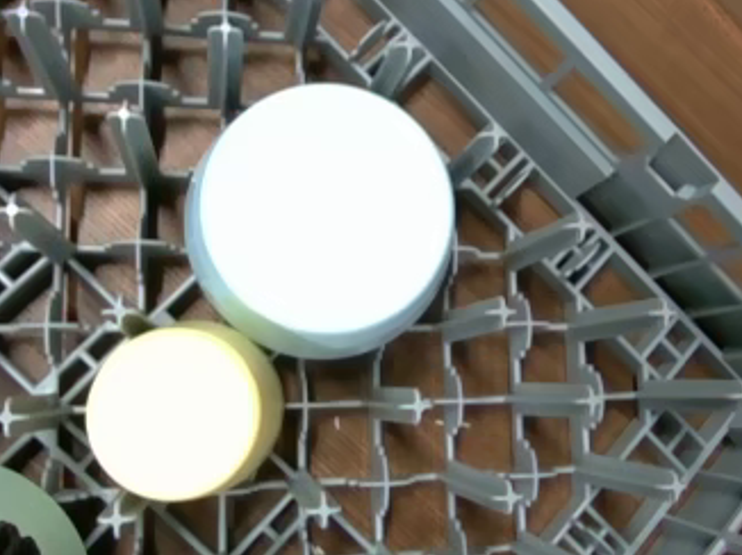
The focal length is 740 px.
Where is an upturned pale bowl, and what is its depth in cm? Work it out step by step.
Position in the image: (322, 214)
Endpoints: (228, 317), (419, 126)
Size in pixels = √((419 - 228)² + (317 - 126)²) = 270 px
True size ≈ 10.7 cm
Depth = focal length · true size / size in pixels = 740 · 10.7 / 270 = 29.3 cm
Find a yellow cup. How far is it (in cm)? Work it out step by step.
Position in the image: (183, 412)
Endpoints: (184, 321), (184, 501)
Size in pixels = 501 - 321 = 180 px
True size ≈ 6.0 cm
Depth = focal length · true size / size in pixels = 740 · 6.0 / 180 = 24.7 cm
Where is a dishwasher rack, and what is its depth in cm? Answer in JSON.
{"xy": [736, 349], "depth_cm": 39.9}
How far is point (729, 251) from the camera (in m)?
0.342
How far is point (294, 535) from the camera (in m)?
0.350
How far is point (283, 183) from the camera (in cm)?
28.4
